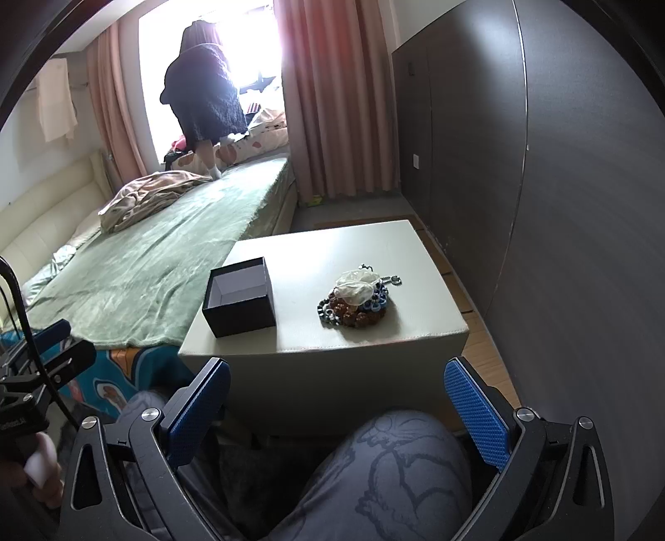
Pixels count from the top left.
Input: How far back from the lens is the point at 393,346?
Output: Approximately 32.8 centimetres.
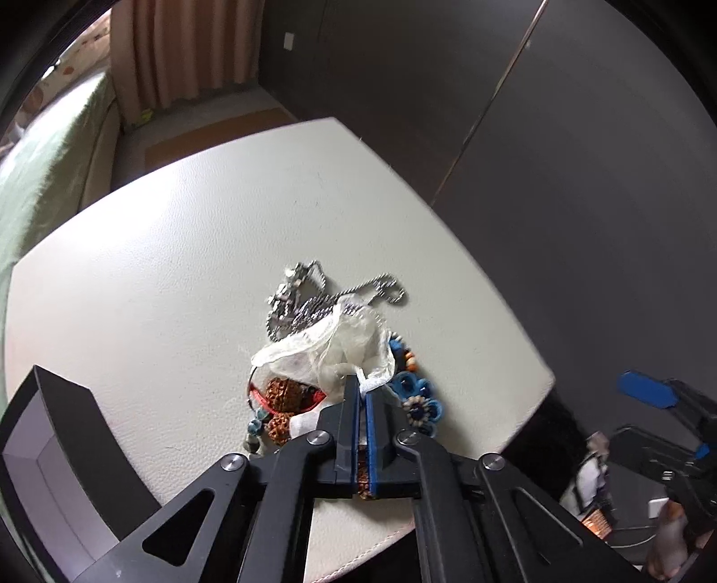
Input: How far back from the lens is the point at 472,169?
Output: Approximately 50.9 centimetres.
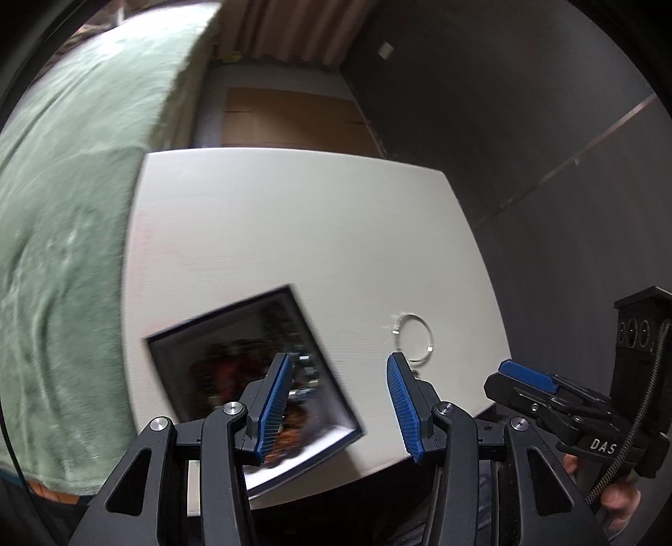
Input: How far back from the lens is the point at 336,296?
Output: Approximately 24.3 centimetres.
